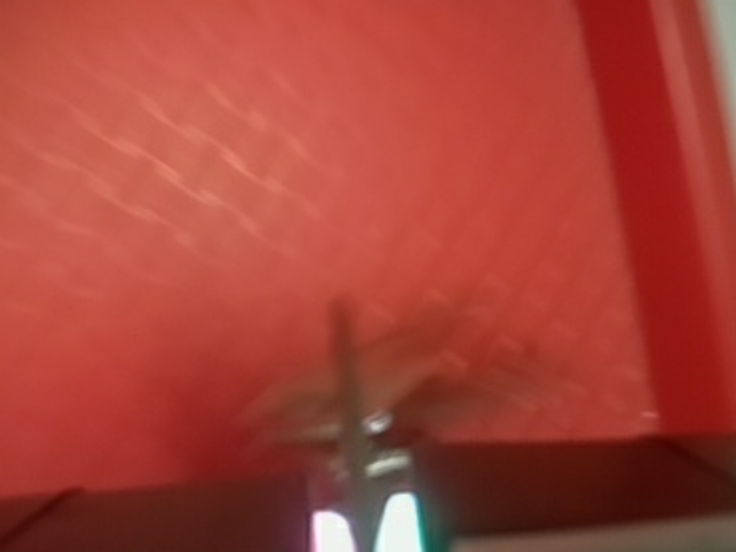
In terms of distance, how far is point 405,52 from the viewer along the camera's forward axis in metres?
0.13

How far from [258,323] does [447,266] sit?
0.04 meters

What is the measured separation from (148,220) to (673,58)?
10.2 cm

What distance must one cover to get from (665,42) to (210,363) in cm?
10.5

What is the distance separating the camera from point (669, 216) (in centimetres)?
12.8

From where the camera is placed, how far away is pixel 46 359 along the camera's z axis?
0.12 metres

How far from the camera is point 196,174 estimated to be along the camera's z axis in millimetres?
123

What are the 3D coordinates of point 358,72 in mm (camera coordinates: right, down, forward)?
(-2, -40, 129)

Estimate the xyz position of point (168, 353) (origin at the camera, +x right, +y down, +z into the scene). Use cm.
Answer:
(-3.7, 1.4, 12.2)

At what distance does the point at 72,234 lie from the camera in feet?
0.39

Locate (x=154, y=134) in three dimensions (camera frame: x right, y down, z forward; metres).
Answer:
(-0.039, -0.026, 0.122)

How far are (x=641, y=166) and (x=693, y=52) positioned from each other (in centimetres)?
2.3

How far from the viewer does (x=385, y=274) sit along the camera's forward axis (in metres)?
0.13

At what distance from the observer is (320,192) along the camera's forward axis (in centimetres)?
12.8

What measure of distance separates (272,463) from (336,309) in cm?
3.2

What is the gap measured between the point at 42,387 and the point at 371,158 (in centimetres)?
7.5

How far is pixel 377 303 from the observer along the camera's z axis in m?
0.13

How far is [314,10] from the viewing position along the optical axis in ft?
0.42
